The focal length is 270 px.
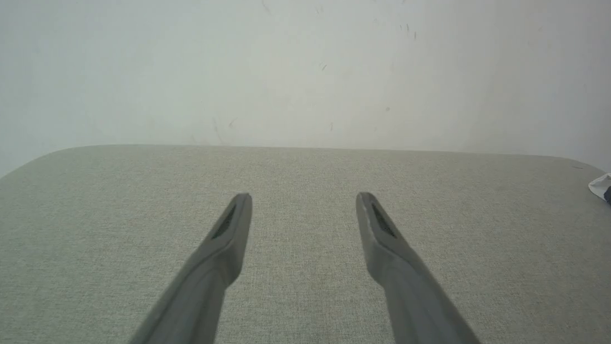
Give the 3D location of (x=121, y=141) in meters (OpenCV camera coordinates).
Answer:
(-0.429, -0.070, 0.645)

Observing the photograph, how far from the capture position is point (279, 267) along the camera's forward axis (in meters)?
0.243

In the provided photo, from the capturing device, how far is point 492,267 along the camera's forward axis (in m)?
0.252

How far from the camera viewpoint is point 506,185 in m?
0.384

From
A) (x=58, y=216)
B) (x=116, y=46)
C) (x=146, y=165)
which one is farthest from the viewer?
(x=116, y=46)

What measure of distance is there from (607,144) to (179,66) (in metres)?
1.102

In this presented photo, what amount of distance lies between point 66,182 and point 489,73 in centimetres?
78.9

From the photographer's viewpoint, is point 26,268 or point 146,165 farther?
point 146,165

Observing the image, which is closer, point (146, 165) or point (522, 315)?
point (522, 315)

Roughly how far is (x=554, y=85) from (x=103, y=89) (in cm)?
101.4

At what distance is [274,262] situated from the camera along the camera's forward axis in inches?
9.71

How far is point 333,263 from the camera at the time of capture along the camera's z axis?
249 millimetres

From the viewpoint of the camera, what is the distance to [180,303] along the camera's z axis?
63 mm

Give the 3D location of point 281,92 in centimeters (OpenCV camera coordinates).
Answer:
(-5.1, -17.3, 59.2)

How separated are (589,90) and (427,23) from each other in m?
0.459

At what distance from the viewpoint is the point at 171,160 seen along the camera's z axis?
0.425 metres

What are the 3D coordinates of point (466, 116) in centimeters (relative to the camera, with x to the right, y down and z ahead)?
(38.2, -13.2, 63.0)

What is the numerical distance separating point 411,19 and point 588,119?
1.821 ft

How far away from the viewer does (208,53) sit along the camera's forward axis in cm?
54.6

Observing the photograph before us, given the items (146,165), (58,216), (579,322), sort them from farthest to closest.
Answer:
(146,165), (58,216), (579,322)

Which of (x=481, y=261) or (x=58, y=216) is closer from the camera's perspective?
(x=481, y=261)

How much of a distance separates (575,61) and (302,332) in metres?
0.801

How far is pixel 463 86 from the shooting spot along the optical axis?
59.1cm
